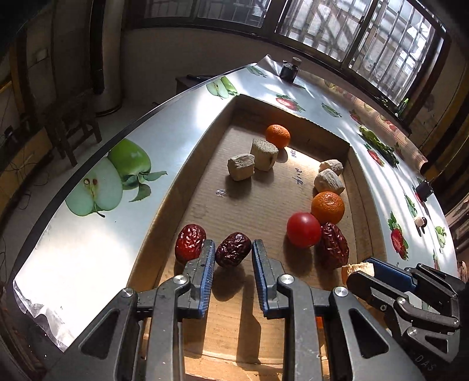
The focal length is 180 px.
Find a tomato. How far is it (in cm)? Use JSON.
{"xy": [303, 228], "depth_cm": 13.7}
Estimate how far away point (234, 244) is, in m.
0.119
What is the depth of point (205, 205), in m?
0.157
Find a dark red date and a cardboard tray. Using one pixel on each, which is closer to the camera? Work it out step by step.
Dark red date: pixel (236, 245), depth ~ 11.9 cm
Cardboard tray: pixel (235, 344), depth ~ 9.7 cm
Depths: 9.7 < 11.9
Answer: cardboard tray
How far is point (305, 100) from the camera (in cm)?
42.9
